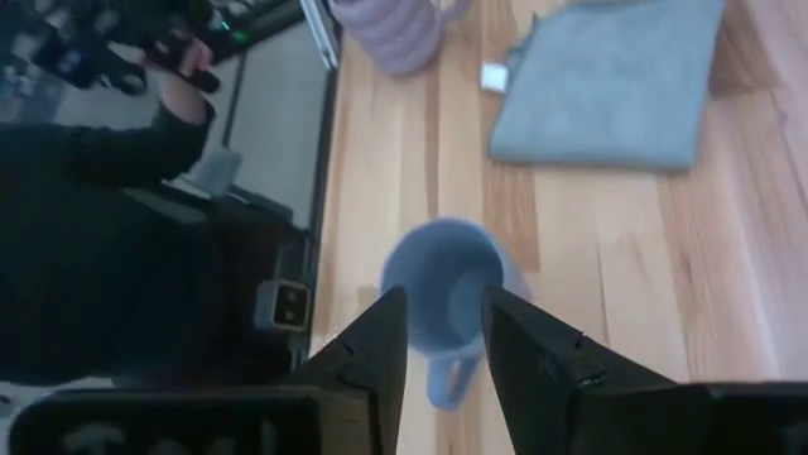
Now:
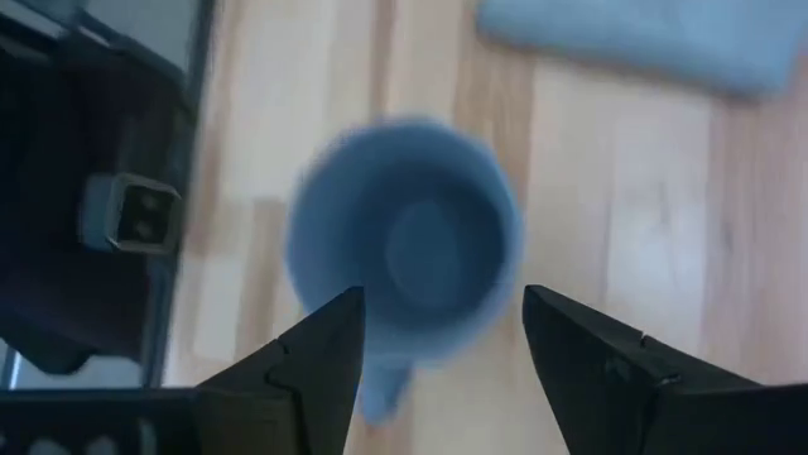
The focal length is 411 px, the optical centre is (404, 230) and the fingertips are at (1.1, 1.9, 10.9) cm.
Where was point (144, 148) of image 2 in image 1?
[288, 262]
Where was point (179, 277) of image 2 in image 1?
[311, 349]
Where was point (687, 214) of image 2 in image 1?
[654, 253]
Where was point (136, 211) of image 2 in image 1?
[285, 303]
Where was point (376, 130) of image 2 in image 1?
[425, 226]
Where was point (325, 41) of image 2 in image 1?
[395, 178]
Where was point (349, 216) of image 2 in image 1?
[416, 283]
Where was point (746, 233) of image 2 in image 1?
[699, 260]
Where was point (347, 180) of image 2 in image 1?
[412, 258]
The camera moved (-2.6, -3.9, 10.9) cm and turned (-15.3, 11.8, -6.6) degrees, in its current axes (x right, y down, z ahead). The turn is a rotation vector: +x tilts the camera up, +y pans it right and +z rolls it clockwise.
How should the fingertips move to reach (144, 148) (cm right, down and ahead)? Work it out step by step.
Same point in image 1: (288, 262)
Lens distortion: small
With the camera's turn undone = (288, 262) rotated by (15.3, -11.8, 6.6) degrees = (189, 129)
Shift in x = 189 - 144 = 45 px
Pixels from centre = 189 - 404 = -215 px
Depth = (focal length · move right - pixels from centre · move ahead) / shift = (411 · (-2.6) - (-215) · 10.9) / 45 = (-1068.6 - (-2343.5)) / 45 = 1274.9 / 45 = 28.3 cm
Right of the camera ≈ -18.2 cm
Down from the camera ≈ -5.7 cm
Offset = (right, down, depth) - fingertips = (-18.2, -5.7, 28.3) - (1.1, 1.9, 10.9) = (-19.3, -7.6, 17.4) cm
Between the fingers? no
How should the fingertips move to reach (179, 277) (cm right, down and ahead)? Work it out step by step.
Same point in image 1: (311, 349)
Lens distortion: small
With the camera's turn undone = (311, 349) rotated by (15.3, -11.8, 6.6) degrees = (214, 224)
Shift in y = 224 - 277 = -53 px
Pixels from centre = 224 - 230 = -6 px
Depth = (focal length · move down - pixels from centre · move ahead) / shift = (411 · (-3.9) - (-6) · 10.9) / (-53) = (-1602.9 - (-65.4)) / (-53) = -1537.5 / (-53) = 29.0 cm
Right of the camera ≈ -16.1 cm
Down from the camera ≈ 3.3 cm
Offset = (right, down, depth) - fingertips = (-16.1, 3.3, 29.0) - (1.1, 1.9, 10.9) = (-17.2, 1.4, 18.1) cm
Between the fingers? no
